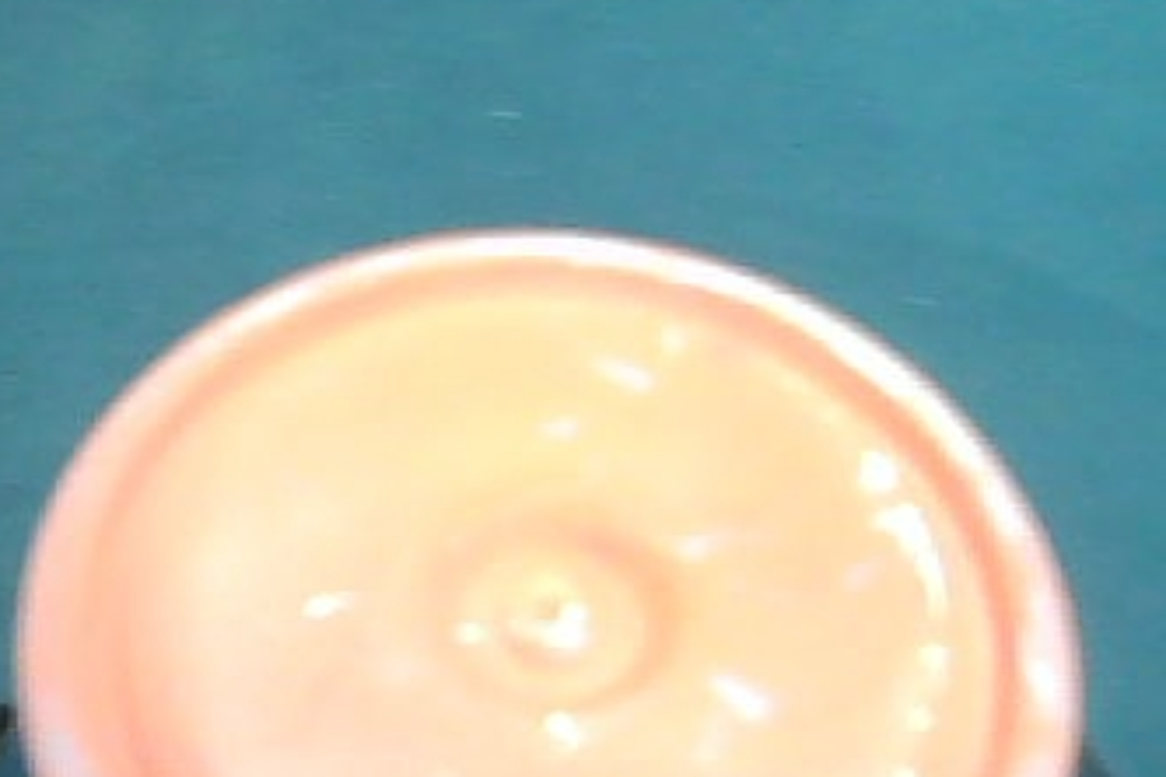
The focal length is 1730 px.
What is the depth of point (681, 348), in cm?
10.1
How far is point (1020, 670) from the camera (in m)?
0.088
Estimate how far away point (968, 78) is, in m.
0.681
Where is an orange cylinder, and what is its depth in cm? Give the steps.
Pixel: (547, 659)
Edge pixels: (26, 735), (1076, 735)
Apparent size = 1076 - 26 = 1050 px
Actual size ≈ 5.1 cm
Depth = focal length × actual size / apparent size = 1730 × 5.1 / 1050 = 8.4 cm
